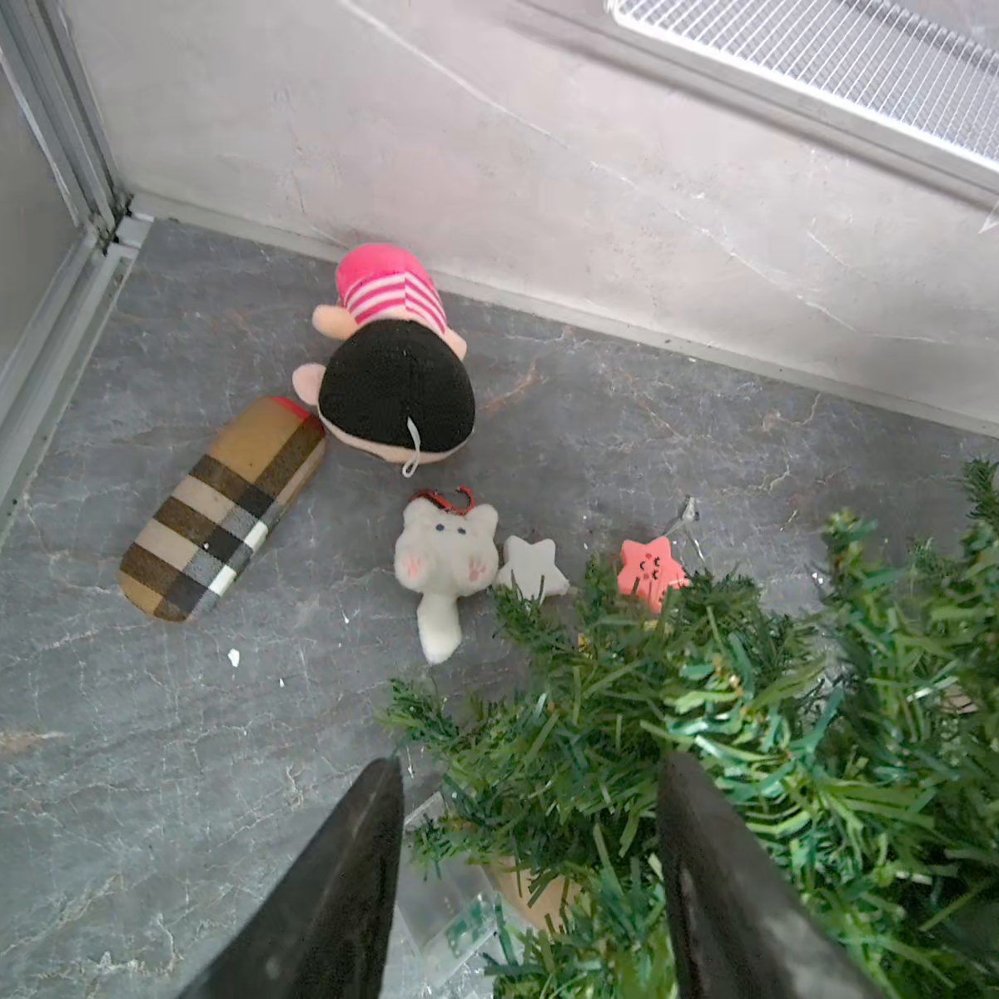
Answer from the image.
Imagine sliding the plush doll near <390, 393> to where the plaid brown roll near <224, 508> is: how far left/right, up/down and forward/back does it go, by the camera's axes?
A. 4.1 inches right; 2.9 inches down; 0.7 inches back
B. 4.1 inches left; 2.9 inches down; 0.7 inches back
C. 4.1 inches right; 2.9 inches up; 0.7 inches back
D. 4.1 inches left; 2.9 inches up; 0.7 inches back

B. 4.1 inches left; 2.9 inches down; 0.7 inches back

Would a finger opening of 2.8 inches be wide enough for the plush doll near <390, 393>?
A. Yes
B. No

B. No

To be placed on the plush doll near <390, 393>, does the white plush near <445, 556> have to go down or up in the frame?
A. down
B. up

B. up

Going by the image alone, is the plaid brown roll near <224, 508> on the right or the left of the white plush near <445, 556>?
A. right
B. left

B. left

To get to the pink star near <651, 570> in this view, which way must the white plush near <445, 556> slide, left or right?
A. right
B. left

A. right

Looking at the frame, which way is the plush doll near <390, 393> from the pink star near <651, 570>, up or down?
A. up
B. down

A. up

